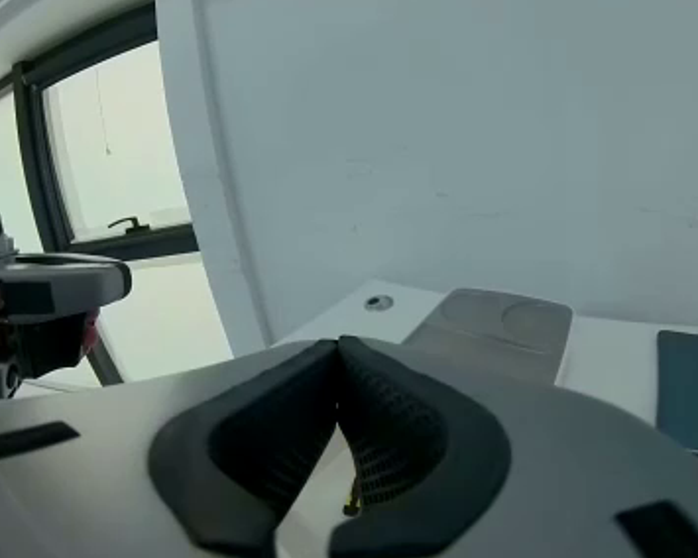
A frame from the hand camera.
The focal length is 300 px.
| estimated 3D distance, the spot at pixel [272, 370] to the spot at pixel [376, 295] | 63.2 centimeters |
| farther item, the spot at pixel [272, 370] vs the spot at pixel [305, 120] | the spot at pixel [305, 120] |
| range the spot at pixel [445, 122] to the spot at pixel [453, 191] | 17.6 centimeters |
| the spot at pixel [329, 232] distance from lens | 75.0 centimeters |
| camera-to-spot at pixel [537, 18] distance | 50.7 centimeters |
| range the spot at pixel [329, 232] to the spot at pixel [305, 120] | 28.7 centimeters |
